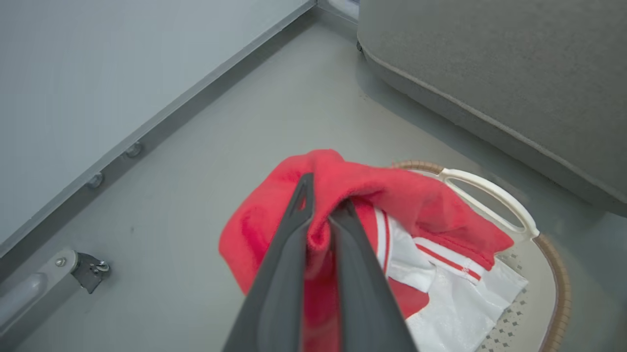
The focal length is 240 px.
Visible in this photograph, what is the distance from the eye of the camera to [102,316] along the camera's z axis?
0.421m

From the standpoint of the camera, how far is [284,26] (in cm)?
59.3

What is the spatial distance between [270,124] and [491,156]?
0.458 metres

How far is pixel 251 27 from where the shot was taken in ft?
1.730

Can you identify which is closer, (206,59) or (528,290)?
(528,290)

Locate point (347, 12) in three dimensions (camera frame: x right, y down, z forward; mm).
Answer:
(77, -421, 563)

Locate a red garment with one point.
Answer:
(421, 195)

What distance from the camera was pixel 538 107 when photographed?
0.953ft

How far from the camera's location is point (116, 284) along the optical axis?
0.442 meters

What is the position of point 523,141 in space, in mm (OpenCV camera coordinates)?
(309, -66, 341)

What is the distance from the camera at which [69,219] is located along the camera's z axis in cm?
50.5

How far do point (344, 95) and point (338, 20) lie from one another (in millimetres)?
258

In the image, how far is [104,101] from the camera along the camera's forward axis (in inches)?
16.25

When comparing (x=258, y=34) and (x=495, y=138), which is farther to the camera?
(x=258, y=34)

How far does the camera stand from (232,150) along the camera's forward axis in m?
0.525

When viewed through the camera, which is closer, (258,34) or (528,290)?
(528,290)

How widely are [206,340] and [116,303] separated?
0.653ft

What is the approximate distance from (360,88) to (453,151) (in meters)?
0.246
